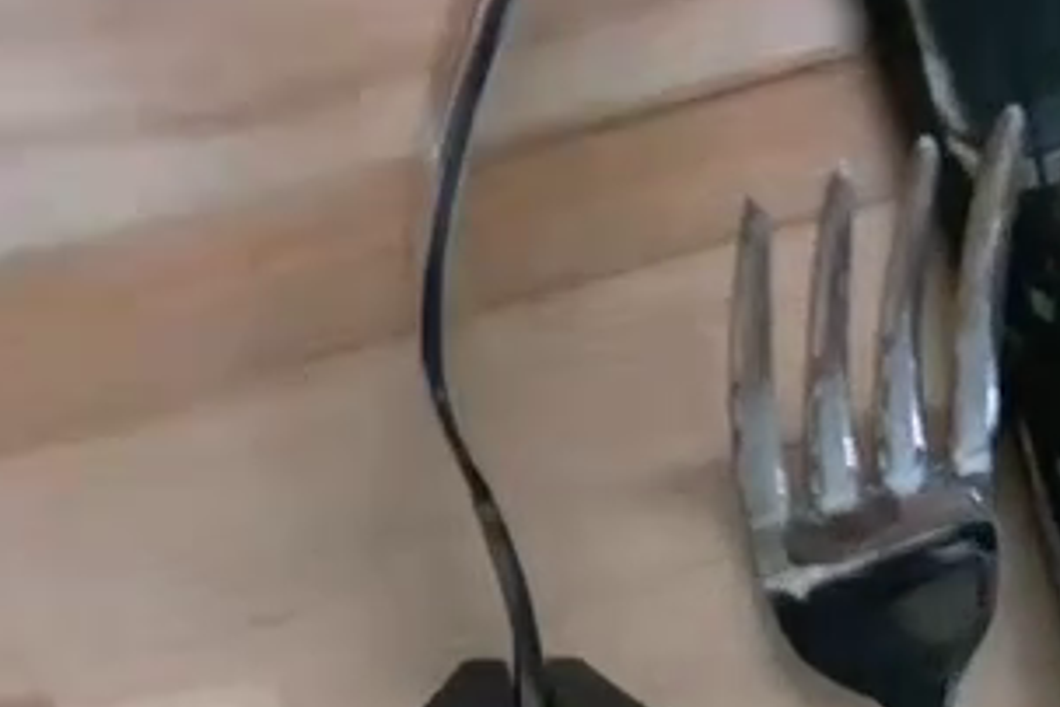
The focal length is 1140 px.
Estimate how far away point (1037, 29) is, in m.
0.079
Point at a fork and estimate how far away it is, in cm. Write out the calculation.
Position in the image: (872, 530)
Endpoints: (741, 507), (996, 517)
Span in pixels = √((996 − 741)² + (517 − 507)²) = 255 px
Real span ≈ 2.1 cm
Depth = focal length × real span / span in pixels = 1140 × 2.1 / 255 = 9.4 cm
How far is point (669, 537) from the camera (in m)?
0.096
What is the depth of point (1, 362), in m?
0.092
